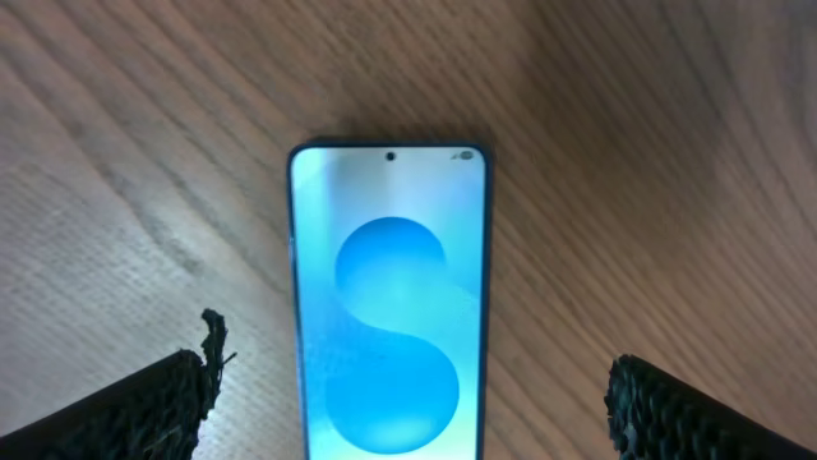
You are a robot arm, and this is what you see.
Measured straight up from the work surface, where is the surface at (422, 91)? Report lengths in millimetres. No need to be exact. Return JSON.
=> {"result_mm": 0}
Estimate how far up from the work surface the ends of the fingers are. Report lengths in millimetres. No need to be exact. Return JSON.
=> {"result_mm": 76}
